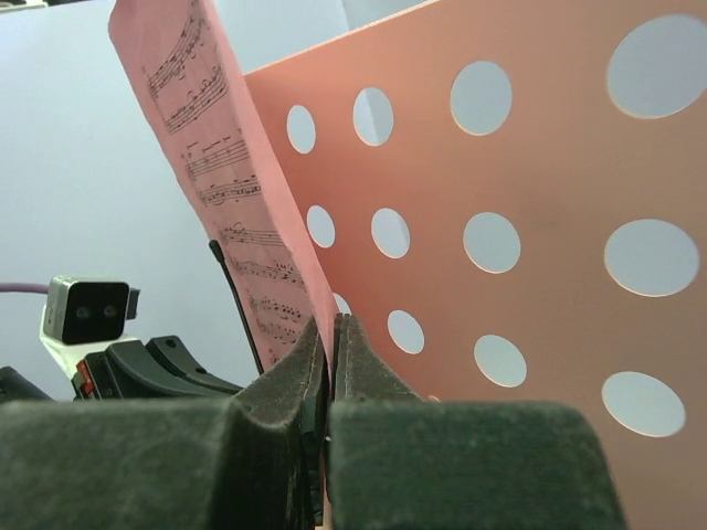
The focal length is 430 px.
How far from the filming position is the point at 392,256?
0.17 m

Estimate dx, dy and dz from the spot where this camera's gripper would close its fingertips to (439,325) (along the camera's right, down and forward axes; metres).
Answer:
(0.037, 0.002, 0.016)

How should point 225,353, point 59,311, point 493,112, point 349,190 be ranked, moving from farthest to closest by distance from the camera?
point 225,353, point 59,311, point 349,190, point 493,112

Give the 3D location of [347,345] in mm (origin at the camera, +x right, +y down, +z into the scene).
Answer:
(-2, 19, 110)

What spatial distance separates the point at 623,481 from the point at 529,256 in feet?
0.25

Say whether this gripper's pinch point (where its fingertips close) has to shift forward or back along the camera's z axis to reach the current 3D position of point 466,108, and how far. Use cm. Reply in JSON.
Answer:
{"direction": "back", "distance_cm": 2.3}

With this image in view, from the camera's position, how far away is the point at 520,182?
0.401 ft

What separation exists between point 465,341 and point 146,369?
0.20 metres

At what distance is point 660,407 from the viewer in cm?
11.6

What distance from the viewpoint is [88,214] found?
61.7cm

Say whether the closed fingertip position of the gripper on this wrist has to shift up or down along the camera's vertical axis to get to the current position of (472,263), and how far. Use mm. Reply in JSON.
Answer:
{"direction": "up", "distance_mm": 21}

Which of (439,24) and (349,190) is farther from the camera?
(349,190)

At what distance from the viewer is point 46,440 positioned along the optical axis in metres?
0.03

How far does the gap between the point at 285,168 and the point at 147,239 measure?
55.4 cm

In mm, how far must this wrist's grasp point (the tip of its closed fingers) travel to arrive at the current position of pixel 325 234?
58

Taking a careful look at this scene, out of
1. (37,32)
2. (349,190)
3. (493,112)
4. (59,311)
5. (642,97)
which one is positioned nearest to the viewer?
(642,97)

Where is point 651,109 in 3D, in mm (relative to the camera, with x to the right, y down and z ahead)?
(65, -35, 95)

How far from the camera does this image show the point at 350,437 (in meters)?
0.03

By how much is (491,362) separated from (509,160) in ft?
0.23

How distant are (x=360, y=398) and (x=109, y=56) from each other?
2.307 ft

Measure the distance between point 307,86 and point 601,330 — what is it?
133mm

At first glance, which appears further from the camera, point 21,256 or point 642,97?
point 21,256

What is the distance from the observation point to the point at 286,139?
189mm

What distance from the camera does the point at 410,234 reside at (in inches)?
6.27

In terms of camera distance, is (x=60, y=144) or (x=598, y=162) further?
(x=60, y=144)

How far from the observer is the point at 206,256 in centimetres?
73.7

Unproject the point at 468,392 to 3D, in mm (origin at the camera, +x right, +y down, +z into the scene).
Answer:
(43, 48, 167)
